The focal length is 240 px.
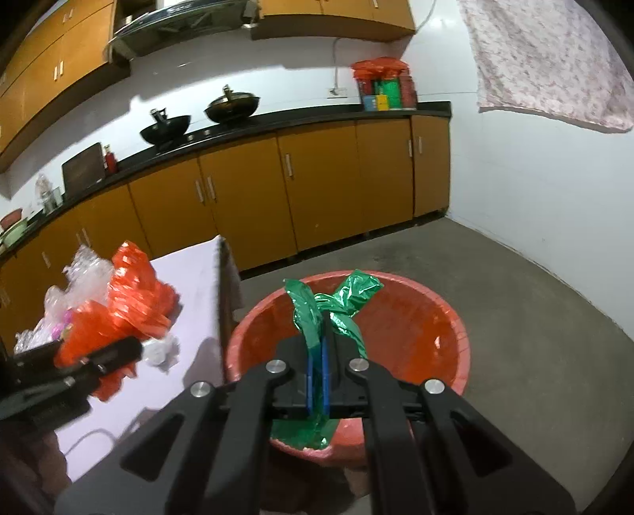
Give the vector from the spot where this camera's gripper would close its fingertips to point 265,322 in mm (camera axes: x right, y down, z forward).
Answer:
(-71, 52, 196)

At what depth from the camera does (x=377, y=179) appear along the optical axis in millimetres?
1300

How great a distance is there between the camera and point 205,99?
123.7 cm

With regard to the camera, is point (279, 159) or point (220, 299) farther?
point (279, 159)

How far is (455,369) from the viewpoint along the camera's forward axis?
201mm

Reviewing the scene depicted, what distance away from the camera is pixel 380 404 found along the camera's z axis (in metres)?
0.061

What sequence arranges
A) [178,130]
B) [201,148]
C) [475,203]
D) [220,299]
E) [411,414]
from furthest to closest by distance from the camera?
[475,203] > [178,130] > [201,148] > [220,299] > [411,414]

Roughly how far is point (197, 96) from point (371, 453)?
1798 mm

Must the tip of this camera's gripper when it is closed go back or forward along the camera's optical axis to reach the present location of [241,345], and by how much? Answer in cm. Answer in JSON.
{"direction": "forward", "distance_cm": 14.4}

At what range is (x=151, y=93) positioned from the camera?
1.064m

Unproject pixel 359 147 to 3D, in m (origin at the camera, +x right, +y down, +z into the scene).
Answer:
(0.232, -0.585, 1.181)

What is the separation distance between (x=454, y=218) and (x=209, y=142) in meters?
1.634

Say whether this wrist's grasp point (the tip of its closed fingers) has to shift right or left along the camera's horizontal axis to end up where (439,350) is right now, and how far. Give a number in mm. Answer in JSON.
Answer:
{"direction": "right", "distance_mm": 152}

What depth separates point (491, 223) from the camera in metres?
1.249

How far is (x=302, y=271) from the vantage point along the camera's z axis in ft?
4.258

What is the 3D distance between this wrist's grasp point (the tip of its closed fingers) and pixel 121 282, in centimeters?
15.9

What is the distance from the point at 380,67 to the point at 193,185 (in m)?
1.439

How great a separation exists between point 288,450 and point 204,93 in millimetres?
1786

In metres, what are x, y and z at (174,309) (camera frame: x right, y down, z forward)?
(-0.228, 0.083, 0.341)

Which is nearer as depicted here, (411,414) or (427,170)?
(411,414)

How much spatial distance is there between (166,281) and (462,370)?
503 millimetres

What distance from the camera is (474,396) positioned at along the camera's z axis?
0.535 metres

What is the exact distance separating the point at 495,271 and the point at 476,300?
29.3cm

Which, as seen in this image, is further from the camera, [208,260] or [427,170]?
[427,170]

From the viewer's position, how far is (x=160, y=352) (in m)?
0.237

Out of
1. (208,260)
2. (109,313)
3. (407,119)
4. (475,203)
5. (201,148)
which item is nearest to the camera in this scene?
(109,313)

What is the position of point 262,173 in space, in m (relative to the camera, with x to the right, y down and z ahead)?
(-0.250, -0.400, 1.088)
